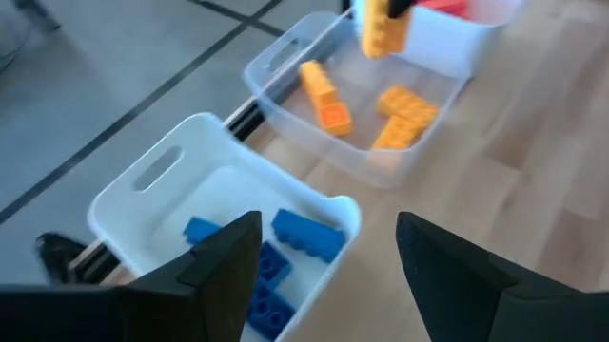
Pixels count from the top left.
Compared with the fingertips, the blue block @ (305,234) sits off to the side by 11 millimetres to the left.
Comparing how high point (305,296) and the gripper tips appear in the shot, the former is lower.
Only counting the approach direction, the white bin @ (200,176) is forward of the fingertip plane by 222 millimetres.
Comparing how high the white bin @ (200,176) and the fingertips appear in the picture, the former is higher.
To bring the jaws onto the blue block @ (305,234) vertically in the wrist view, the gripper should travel 85 millimetres down.
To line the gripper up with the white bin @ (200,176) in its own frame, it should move 128 millimetres to the left and 63 millimetres down.
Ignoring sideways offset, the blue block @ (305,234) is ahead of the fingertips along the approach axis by 137 millimetres.
